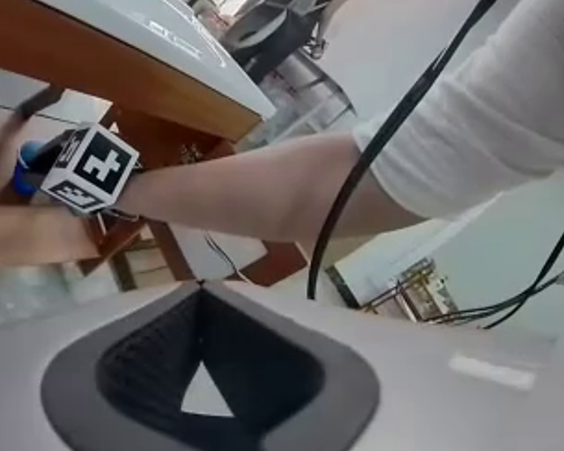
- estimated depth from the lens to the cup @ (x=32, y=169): 28 cm.
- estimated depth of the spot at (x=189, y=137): 54 cm.
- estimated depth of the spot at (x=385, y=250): 240 cm.
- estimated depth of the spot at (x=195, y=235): 57 cm.
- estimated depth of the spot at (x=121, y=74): 22 cm.
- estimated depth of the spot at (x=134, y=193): 29 cm.
